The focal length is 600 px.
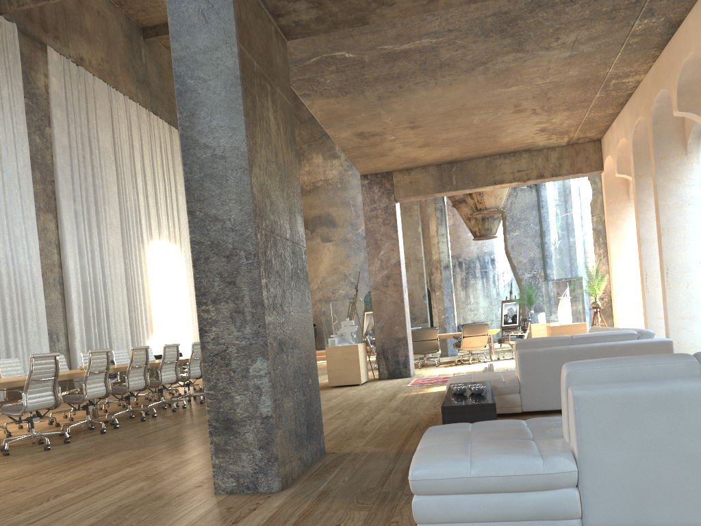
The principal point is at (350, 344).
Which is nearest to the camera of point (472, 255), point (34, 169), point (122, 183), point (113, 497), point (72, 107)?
point (113, 497)

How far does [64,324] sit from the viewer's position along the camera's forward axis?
14.8 meters

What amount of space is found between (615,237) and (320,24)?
7.68 metres

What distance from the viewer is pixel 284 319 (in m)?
4.06

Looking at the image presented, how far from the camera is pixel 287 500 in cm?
349

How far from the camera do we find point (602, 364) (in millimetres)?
2525

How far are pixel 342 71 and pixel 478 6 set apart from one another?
170 cm

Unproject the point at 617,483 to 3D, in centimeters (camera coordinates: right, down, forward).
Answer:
(106, 55, 240)

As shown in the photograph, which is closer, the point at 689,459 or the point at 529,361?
the point at 689,459

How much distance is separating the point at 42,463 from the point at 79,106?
13371mm

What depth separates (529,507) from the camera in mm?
2464

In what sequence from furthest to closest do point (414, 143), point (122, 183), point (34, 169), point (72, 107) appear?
point (122, 183)
point (72, 107)
point (34, 169)
point (414, 143)

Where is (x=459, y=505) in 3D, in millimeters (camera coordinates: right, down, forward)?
(455, 674, 2522)

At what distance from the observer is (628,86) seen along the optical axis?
8.00 m

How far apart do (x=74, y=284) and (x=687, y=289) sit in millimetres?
13432

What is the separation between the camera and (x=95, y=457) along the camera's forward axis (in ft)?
18.4

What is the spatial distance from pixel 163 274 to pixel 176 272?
0.88m

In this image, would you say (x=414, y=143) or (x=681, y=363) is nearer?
(x=681, y=363)

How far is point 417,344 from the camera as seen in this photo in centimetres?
1330

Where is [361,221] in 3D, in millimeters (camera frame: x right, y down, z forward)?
(477, -5188, 25425)

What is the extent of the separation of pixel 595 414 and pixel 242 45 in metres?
3.00

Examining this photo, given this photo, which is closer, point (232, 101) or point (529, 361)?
point (232, 101)

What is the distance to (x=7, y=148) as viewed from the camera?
43.3 ft
